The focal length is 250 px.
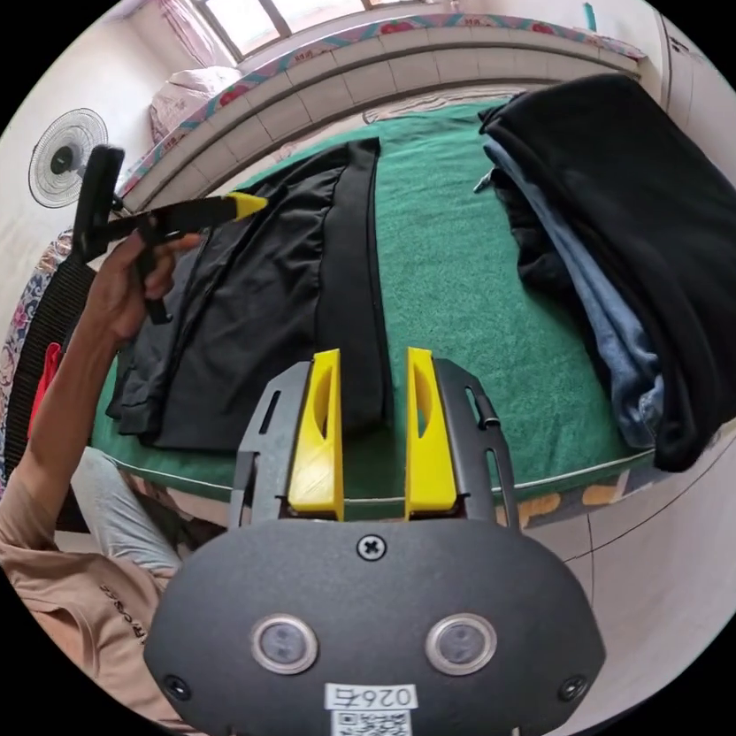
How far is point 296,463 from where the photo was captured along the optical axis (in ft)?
0.231

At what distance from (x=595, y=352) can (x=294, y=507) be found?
10.77 inches

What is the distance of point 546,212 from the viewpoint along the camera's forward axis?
7.29 inches

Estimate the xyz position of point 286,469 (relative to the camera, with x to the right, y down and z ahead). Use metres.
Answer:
(-0.024, 0.030, 0.068)

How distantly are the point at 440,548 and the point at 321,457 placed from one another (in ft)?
0.138

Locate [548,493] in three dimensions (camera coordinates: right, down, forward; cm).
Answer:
(16.2, 11.6, 17.2)

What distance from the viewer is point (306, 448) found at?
75 mm

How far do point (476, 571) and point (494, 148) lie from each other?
15.16 inches

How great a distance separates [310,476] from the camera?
0.067m

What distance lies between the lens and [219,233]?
50.5 centimetres

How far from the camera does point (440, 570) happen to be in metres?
0.040

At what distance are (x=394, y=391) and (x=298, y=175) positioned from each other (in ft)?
1.810

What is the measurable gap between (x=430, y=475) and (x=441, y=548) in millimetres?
24

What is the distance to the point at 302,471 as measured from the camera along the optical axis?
0.225ft

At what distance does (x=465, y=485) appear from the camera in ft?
0.205

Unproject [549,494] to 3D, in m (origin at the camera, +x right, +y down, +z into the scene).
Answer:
(0.164, 0.119, 0.172)

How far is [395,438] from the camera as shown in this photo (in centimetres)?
23.1
